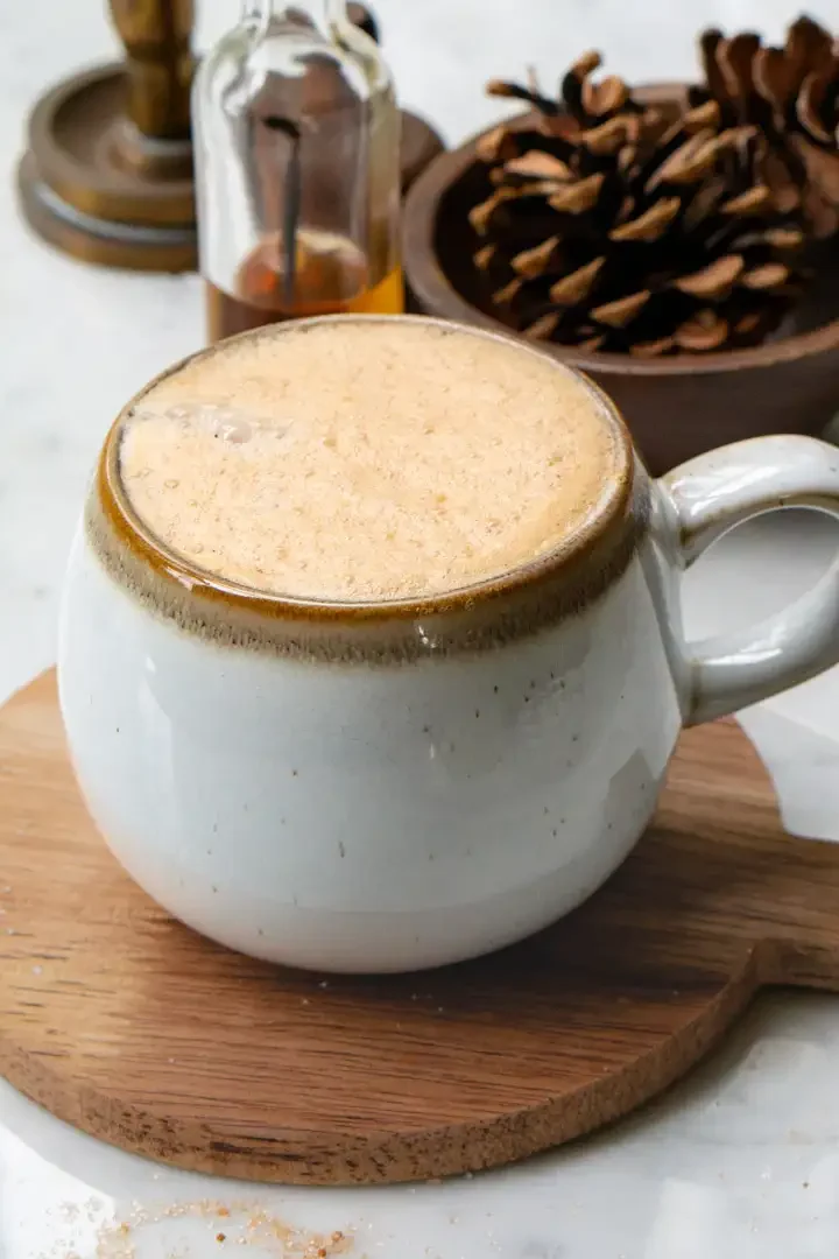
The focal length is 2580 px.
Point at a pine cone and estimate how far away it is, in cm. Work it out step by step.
Location: (630, 224)
Opposite edges: (479, 156), (794, 287)
Size in pixels = √((794 − 479)² + (287 − 156)²) = 341 px
True size ≈ 7.2 cm
Depth = focal length × true size ÷ size in pixels = 2580 × 7.2 ÷ 341 = 54.5 cm
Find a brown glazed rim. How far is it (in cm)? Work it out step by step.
Location: (361, 610)
Opposite edges: (105, 519), (629, 500)
Size in pixels = √((629 − 105)² + (519 − 500)²) = 524 px
True size ≈ 8.2 cm
Depth = focal length × true size ÷ size in pixels = 2580 × 8.2 ÷ 524 = 40.4 cm
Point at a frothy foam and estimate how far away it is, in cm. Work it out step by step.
Location: (365, 459)
Opposite edges: (120, 468), (614, 452)
Size in pixels = √((614 − 120)² + (468 − 452)²) = 494 px
True size ≈ 8.1 cm
Depth = focal length × true size ÷ size in pixels = 2580 × 8.1 ÷ 494 = 42.3 cm
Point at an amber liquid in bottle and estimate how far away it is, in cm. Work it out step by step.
Location: (310, 286)
Opposite edges: (206, 301), (400, 273)
Size in pixels = √((400 − 206)² + (301 − 273)²) = 196 px
True size ≈ 4.3 cm
Depth = focal length × true size ÷ size in pixels = 2580 × 4.3 ÷ 196 = 56.6 cm
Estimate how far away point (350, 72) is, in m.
0.56
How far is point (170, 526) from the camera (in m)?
0.41
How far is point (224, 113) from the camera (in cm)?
56.4
